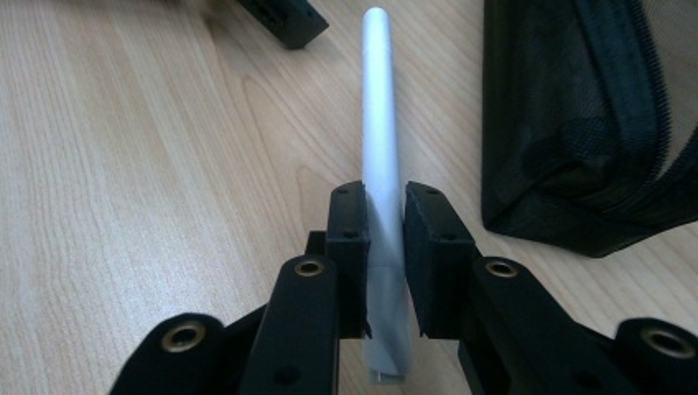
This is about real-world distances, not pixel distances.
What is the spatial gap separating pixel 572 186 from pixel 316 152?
0.316ft

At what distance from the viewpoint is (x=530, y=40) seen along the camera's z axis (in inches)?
4.57

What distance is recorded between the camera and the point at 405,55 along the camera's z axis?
187 millimetres

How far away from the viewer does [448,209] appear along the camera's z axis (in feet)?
0.290

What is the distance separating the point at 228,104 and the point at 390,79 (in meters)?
0.076

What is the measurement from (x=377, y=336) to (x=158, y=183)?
0.109 m

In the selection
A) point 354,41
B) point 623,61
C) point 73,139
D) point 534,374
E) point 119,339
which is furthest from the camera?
point 354,41

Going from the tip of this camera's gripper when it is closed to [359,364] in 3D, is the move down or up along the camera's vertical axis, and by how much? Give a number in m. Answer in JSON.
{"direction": "down", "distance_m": 0.038}

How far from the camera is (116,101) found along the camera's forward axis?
0.165 meters

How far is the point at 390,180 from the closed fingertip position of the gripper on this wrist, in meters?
0.015

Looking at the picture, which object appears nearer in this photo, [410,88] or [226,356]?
[226,356]

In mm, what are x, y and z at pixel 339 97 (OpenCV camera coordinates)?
(-4, -48, 172)

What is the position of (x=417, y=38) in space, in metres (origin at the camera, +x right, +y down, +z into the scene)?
(0.037, -0.086, 0.194)

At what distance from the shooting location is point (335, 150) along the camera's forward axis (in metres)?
0.157

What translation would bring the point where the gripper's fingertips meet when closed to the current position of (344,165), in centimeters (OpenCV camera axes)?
(-1.0, -2.0, 4.2)

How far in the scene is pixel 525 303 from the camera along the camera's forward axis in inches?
2.44

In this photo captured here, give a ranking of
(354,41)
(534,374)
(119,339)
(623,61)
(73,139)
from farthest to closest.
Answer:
(354,41) > (73,139) > (119,339) > (623,61) > (534,374)

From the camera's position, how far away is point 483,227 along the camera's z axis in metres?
0.143

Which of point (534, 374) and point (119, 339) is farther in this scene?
point (119, 339)

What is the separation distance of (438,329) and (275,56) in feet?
0.508

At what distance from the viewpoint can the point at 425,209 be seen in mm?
88

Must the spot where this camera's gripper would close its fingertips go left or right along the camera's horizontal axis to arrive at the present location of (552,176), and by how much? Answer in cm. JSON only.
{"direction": "right", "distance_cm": 4.9}

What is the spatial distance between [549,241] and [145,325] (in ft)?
0.475

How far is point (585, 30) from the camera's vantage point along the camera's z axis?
0.097 m

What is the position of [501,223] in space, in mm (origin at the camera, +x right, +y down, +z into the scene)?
(56, 10, 132)

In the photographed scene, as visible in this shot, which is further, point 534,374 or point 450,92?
point 450,92

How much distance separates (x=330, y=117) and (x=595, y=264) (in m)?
0.125
